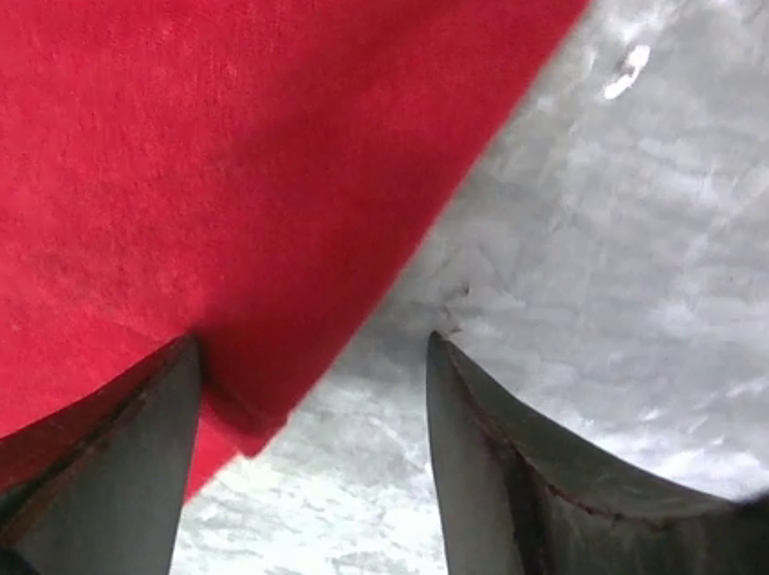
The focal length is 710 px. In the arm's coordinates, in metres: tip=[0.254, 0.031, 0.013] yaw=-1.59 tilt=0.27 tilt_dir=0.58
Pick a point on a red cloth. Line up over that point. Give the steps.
Red cloth: at (98, 96)
Spot straight below the gripper: (311, 347)
Error right in the image ≈ -0.035 m
Error up in the image ≈ 0.055 m
Image right, in the arm's axes = (cos(yaw), sin(yaw)) = (cos(-1.59), sin(-1.59)) = (-0.019, -1.000)
Image up, in the arm's axes = (-sin(yaw), cos(yaw)) = (1.000, -0.019)
Move = error right * image right + error up * image up = -0.035 * (-0.019, -1.000) + 0.055 * (1.000, -0.019) = (0.056, 0.034) m
Target = tip + move = (0.254, 0.031) + (0.056, 0.034) = (0.310, 0.065) m
Distance to move = sqrt(0.056^2 + 0.034^2) = 0.066 m
Lined up already (within 0.02 m)? 0.066 >= 0.02, so no
